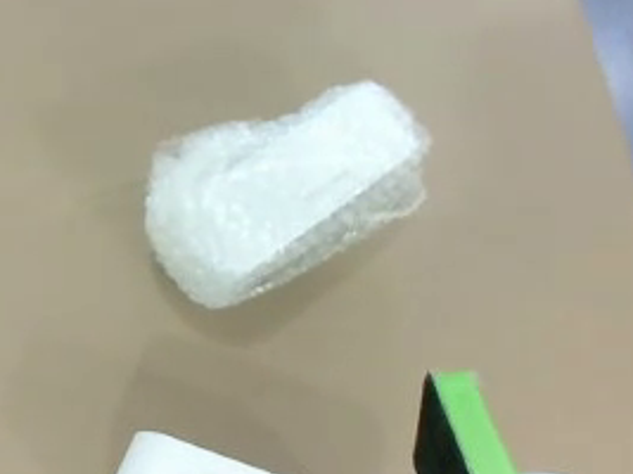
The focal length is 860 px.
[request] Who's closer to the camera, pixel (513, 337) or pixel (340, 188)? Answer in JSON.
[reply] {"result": "pixel (340, 188)"}
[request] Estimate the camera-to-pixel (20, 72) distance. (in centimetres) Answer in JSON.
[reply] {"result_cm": 52.6}
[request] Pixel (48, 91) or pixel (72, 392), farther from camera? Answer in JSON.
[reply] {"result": "pixel (48, 91)"}
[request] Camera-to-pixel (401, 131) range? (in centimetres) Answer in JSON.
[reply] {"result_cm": 45.7}
